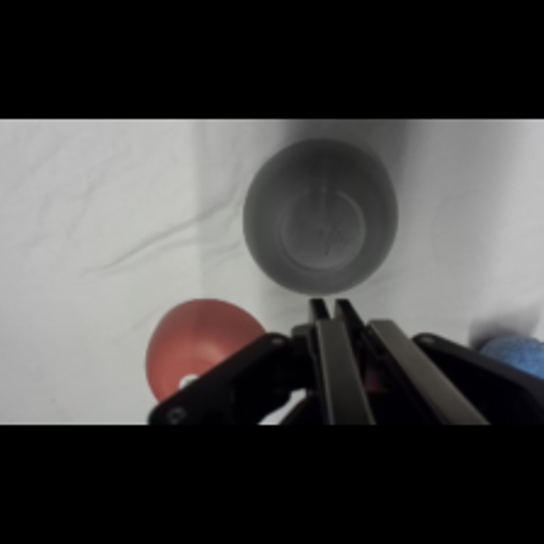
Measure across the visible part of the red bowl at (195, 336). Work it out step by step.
Physical size ≈ 13.4 cm
Edges: (146, 369), (237, 308)
Size in pixels = √((237 − 146)² + (369 − 308)²) = 110 px
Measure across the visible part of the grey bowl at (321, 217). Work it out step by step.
Physical size ≈ 15.8 cm
Edges: (244, 218), (397, 218)
Size in pixels = 397 − 244 = 153 px
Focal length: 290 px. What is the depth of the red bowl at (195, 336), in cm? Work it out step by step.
Depth = focal length × physical size ÷ size in pixels = 290 × 13.4 ÷ 110 = 35.3 cm
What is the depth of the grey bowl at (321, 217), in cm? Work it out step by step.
Depth = focal length × physical size ÷ size in pixels = 290 × 15.8 ÷ 153 = 29.9 cm
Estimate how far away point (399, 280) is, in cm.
36.0
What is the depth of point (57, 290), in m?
0.407
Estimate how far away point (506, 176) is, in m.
0.314
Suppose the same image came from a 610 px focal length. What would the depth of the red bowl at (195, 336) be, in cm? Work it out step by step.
Depth = focal length × physical size ÷ size in pixels = 610 × 13.4 ÷ 110 = 74.3 cm
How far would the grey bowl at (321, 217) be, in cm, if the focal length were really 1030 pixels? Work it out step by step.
Depth = focal length × physical size ÷ size in pixels = 1030 × 15.8 ÷ 153 = 106.4 cm
